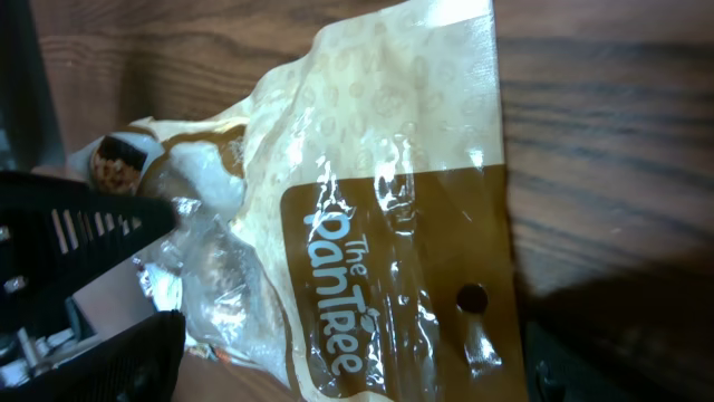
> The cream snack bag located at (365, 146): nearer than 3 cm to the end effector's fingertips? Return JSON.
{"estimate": false}
